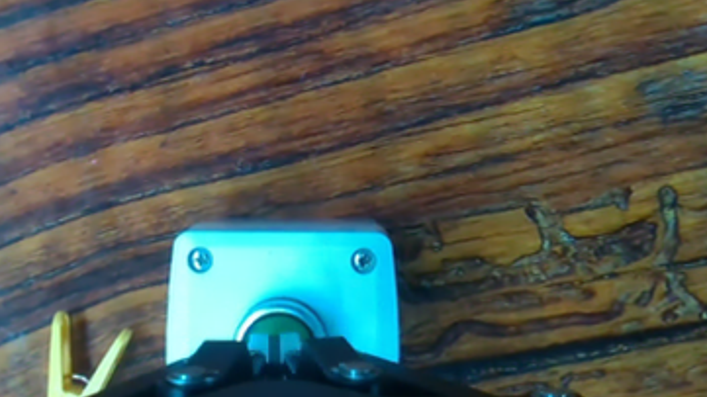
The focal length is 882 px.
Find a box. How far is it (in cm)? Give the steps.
Location: (285, 292)
Endpoints: (166, 292), (395, 290)
Size in the image = √((395 - 166)² + (292 - 290)²) = 229 px
Actual size ≈ 7.3 cm
Distance = focal length · actual size / size in the image = 882 · 7.3 / 229 = 28.1 cm
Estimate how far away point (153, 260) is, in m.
0.359
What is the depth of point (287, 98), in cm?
36.1
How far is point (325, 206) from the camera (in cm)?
35.7
